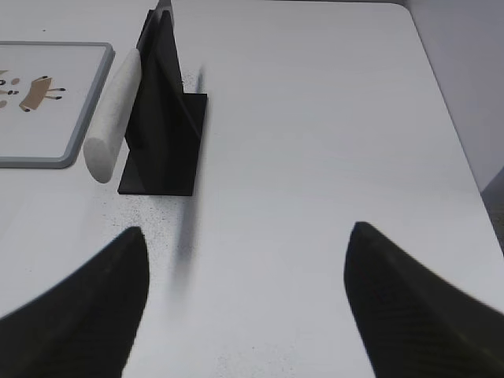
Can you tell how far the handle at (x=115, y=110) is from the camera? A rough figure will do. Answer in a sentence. The handle at (x=115, y=110) lies at roughly 0.27 meters from the camera.
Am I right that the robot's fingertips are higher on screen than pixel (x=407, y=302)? Yes.
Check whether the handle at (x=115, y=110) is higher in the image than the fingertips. Yes.
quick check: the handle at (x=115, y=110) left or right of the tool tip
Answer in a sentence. With the gripper as reference, the handle at (x=115, y=110) sits to the left.
